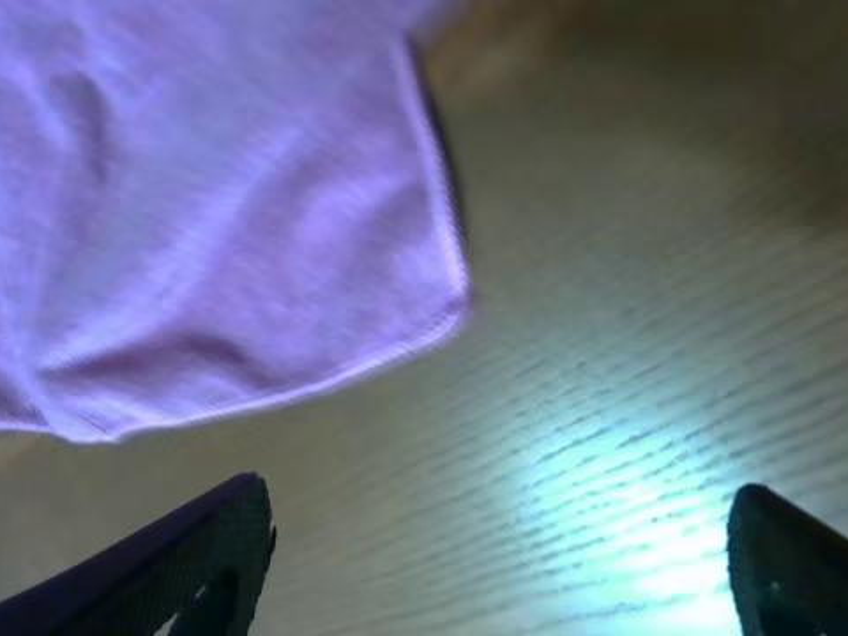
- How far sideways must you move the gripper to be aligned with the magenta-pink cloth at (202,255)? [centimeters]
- Left: 10 centimeters
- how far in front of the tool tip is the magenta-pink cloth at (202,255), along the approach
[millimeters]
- Roughly 103 millimeters
